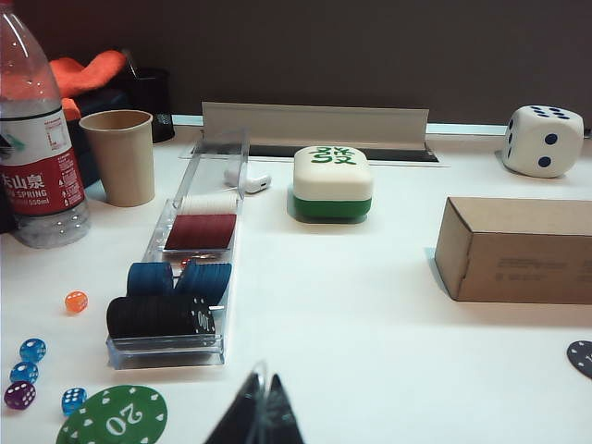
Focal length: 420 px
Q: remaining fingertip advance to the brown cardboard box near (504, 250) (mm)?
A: 216
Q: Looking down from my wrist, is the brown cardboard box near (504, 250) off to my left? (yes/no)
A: no
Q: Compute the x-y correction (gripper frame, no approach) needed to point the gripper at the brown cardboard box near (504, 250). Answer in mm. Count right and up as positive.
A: 164, -99
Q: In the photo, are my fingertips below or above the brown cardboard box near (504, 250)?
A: below
